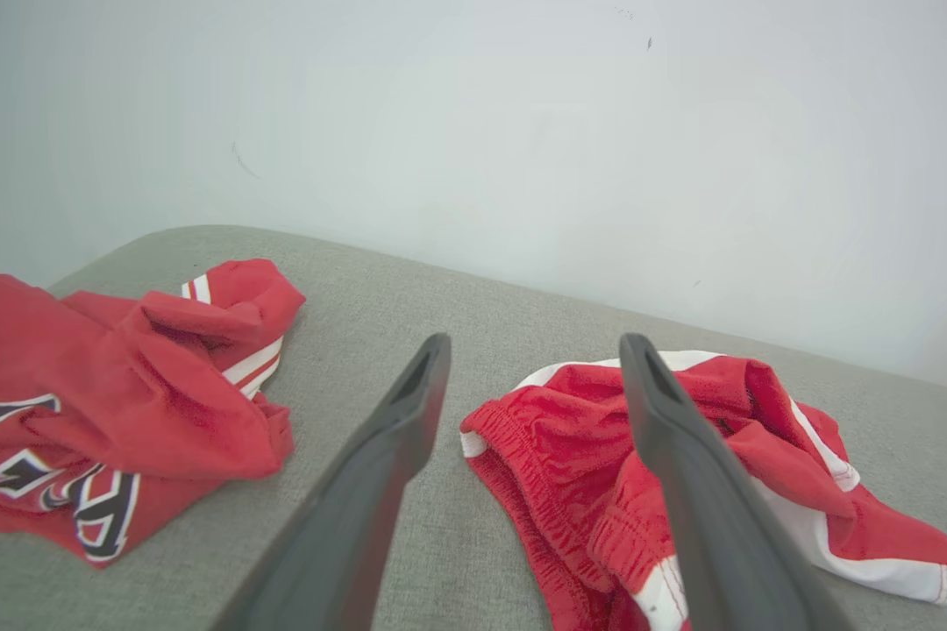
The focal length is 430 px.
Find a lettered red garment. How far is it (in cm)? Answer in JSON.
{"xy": [127, 395], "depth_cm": 16.0}
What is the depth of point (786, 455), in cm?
20.3
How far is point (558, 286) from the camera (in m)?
0.56
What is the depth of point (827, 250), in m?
0.55
